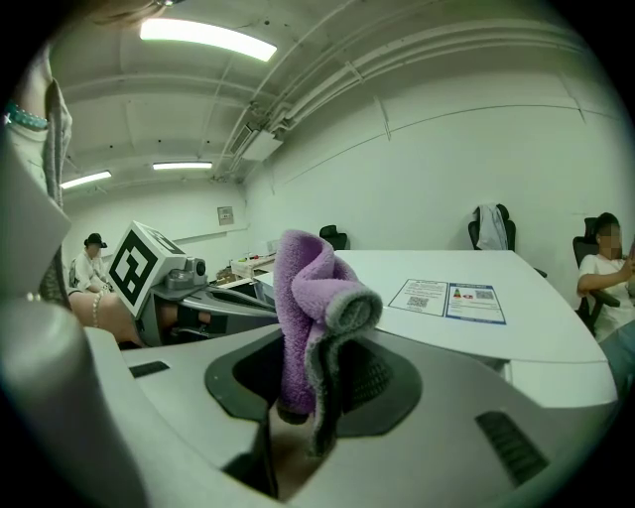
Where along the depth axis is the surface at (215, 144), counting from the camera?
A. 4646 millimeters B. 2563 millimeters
B.
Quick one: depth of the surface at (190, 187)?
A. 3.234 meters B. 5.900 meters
A.
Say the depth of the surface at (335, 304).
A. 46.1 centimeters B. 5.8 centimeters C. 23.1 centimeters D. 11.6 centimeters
B.
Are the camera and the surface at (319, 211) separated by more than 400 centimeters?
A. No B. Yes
A.
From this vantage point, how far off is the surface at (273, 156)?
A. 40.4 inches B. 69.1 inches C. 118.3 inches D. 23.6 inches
C.
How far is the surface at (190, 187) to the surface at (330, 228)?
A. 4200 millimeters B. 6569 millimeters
A.
